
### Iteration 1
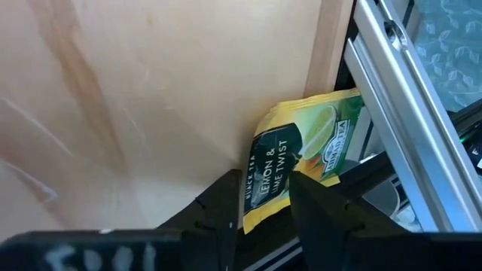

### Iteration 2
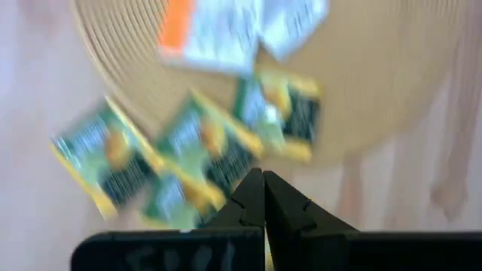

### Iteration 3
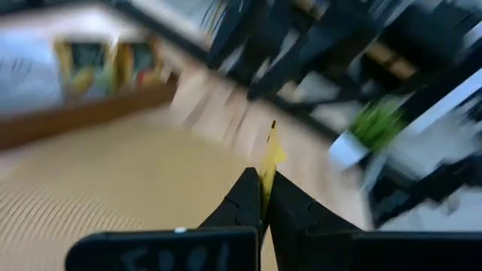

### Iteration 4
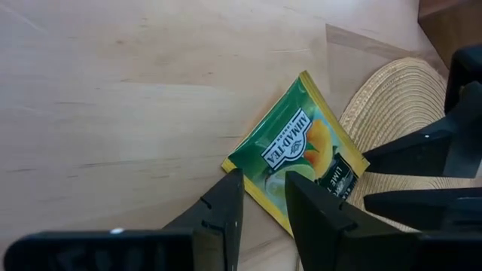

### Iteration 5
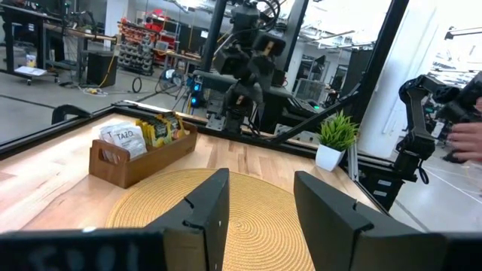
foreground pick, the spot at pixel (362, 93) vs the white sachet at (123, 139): The white sachet at (123, 139).
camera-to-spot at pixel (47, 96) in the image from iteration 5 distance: 245.5cm.
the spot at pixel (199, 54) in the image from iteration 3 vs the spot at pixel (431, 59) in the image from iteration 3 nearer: The spot at pixel (431, 59) in the image from iteration 3.
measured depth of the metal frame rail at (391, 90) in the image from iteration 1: 10.2cm.
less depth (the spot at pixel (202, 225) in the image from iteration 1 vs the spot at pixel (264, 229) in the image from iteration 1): The spot at pixel (202, 225) in the image from iteration 1.
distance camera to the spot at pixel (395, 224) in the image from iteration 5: 6.2cm.
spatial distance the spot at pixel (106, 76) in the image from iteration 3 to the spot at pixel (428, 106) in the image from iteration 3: 58.6cm.
